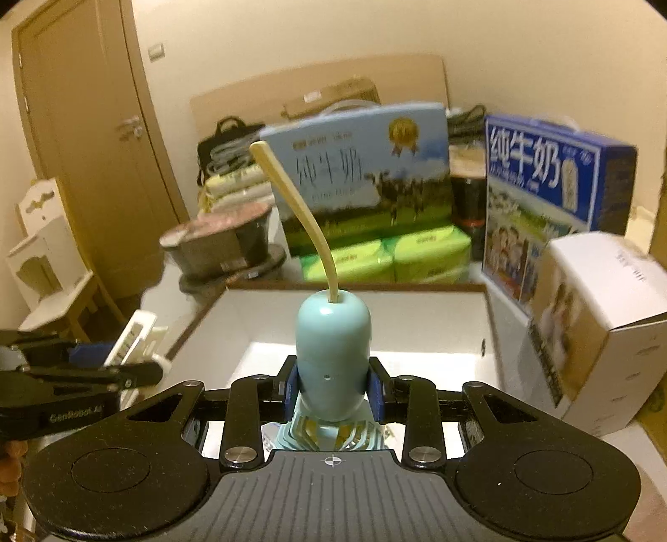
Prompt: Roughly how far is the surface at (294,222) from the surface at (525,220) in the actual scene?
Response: 338 mm.

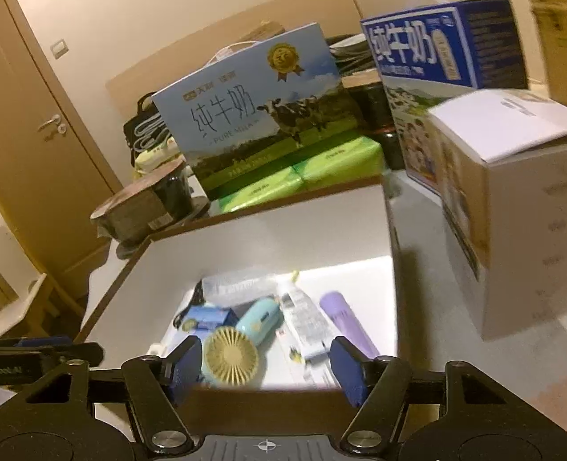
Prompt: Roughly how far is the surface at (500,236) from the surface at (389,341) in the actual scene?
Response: 164 mm.

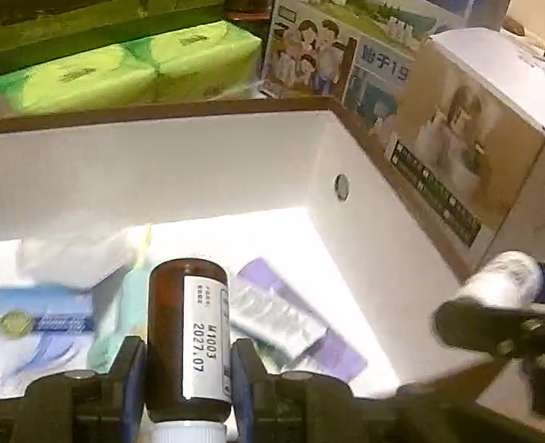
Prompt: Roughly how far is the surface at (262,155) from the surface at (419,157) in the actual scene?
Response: 127 mm.

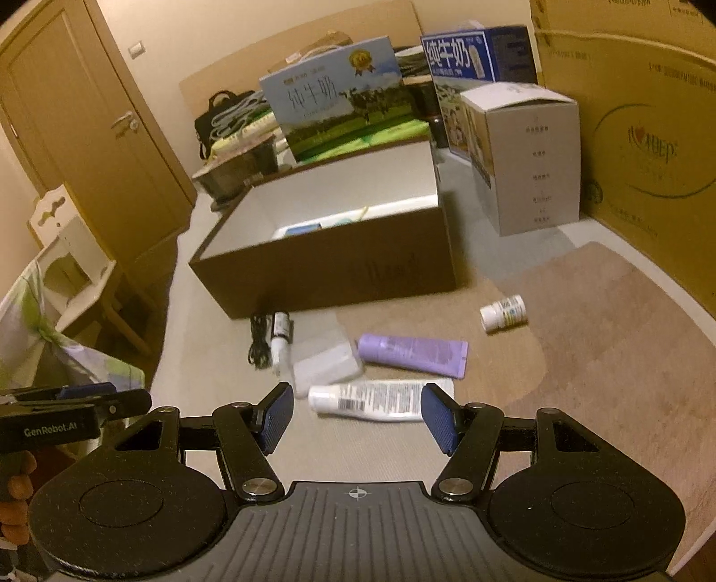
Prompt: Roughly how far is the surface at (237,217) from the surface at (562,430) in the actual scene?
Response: 565 mm.

